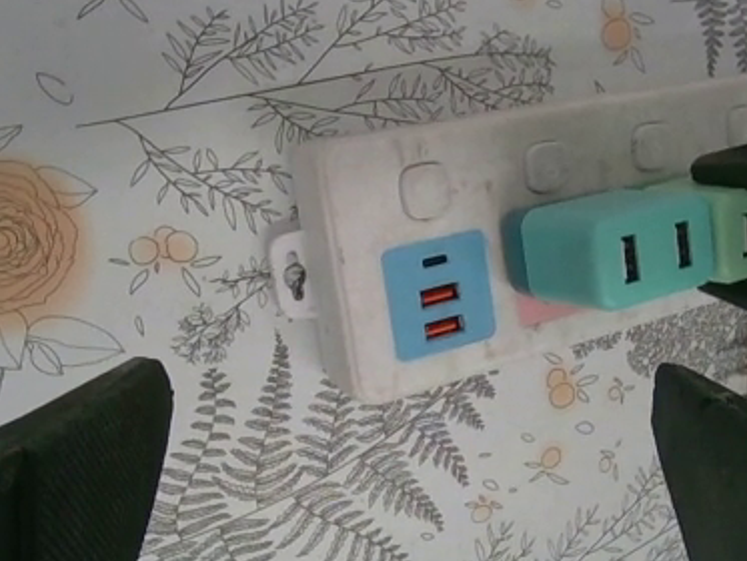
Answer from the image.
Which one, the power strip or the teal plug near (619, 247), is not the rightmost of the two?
The power strip
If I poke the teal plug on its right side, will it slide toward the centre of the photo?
Yes
